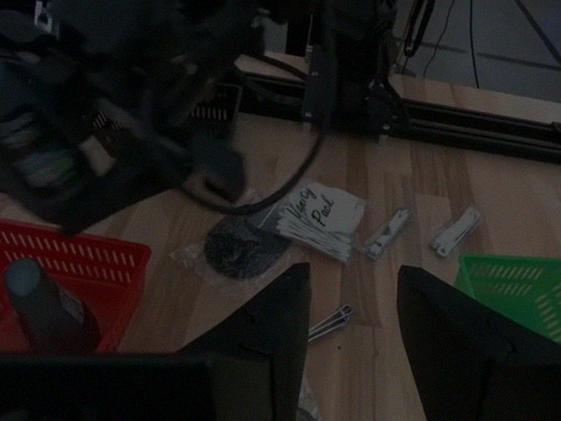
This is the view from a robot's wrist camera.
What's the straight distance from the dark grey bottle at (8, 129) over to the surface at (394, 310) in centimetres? 31.8 cm
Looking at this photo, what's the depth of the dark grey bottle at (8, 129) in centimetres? 19.8 cm
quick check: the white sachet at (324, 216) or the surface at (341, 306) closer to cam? the surface at (341, 306)
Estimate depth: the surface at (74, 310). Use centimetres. 27.8 cm
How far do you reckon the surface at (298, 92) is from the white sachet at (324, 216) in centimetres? 24.4 cm
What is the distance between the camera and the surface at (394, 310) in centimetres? 35.5 cm
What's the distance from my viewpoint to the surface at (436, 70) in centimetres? 247.0 cm
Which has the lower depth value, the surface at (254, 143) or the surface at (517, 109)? the surface at (254, 143)
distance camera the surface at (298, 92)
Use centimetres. 56.0 cm
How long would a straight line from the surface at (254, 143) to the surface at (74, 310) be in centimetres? 29.3 cm
